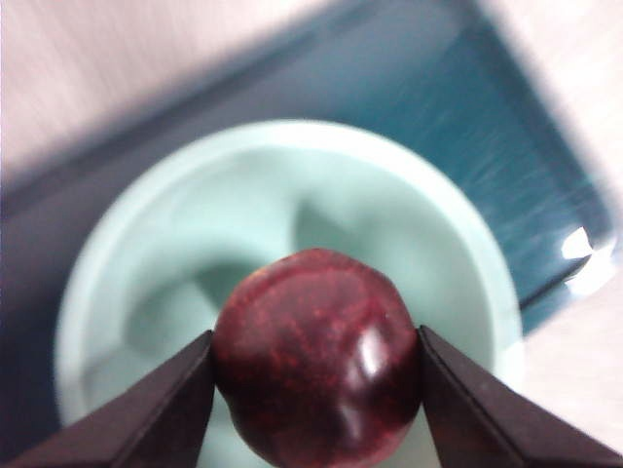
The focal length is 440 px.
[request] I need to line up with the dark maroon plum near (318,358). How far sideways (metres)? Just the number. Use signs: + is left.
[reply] +0.001
